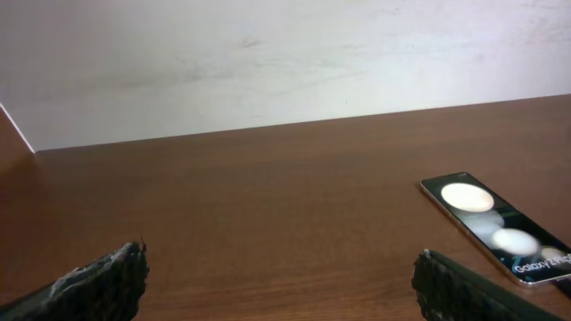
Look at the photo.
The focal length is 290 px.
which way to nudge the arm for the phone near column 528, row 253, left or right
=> right
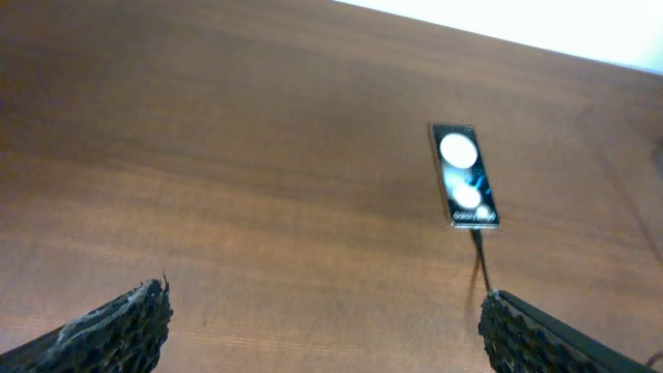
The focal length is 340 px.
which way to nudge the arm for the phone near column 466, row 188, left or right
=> right
